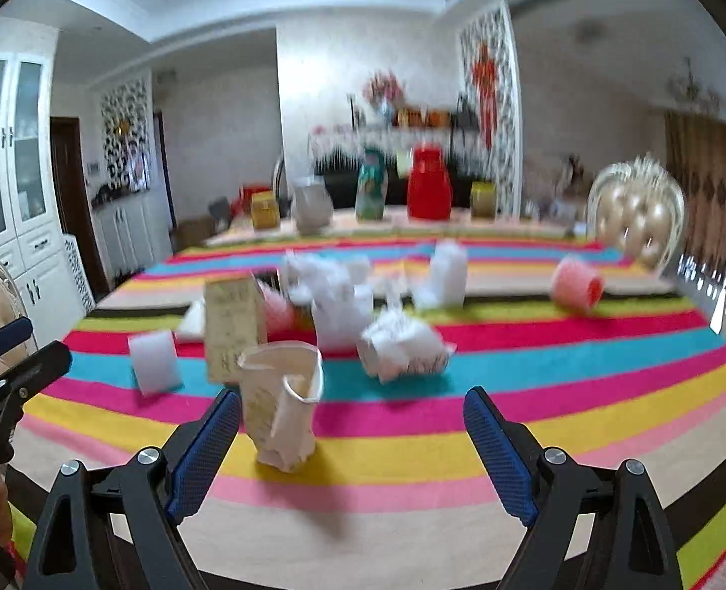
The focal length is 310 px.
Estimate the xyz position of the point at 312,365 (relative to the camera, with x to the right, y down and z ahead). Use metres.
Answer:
(-0.031, 0.043, 0.185)

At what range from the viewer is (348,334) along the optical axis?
1.071ft

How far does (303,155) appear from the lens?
8.571 ft

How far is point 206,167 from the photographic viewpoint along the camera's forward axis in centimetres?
348.0

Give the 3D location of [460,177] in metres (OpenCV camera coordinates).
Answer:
(0.858, -1.045, 2.503)

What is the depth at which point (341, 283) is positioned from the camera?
0.28 meters

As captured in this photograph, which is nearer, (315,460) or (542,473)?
(542,473)

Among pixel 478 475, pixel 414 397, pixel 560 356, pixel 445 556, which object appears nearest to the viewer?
pixel 445 556

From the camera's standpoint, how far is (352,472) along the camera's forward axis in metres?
0.19

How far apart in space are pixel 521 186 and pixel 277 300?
244.4 cm

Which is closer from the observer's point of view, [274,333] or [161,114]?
[274,333]

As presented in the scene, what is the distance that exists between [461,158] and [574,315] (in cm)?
257.3

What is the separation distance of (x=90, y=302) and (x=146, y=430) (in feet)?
8.05

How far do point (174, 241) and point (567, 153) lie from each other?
5.32 metres

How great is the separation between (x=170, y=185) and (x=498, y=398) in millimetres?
4677

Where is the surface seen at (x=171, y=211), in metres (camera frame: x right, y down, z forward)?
(-2.744, -1.253, 3.754)

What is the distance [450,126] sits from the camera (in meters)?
2.44

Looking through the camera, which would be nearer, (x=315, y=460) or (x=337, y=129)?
(x=315, y=460)

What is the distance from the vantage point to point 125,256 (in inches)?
107.00

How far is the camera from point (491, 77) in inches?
80.01

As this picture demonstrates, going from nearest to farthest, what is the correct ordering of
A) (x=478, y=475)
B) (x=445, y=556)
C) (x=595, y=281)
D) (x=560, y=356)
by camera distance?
(x=445, y=556) → (x=478, y=475) → (x=560, y=356) → (x=595, y=281)

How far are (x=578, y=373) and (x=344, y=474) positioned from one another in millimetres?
257

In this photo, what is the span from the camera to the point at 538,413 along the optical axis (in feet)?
0.74
